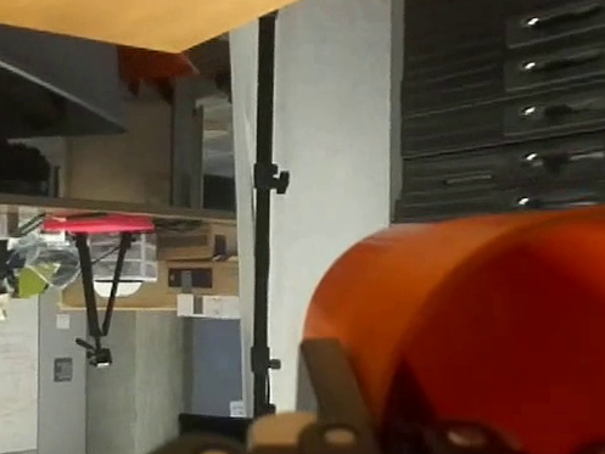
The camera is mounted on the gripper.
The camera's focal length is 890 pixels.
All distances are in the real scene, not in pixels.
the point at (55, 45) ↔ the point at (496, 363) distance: 1.99 m
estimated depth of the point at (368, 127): 1.85 m
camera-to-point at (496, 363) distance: 0.21 m
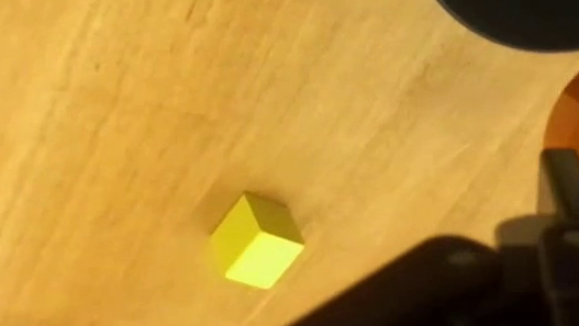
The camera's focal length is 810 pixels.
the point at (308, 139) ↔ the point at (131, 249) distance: 0.11 m
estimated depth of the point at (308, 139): 0.42 m
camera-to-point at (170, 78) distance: 0.38 m
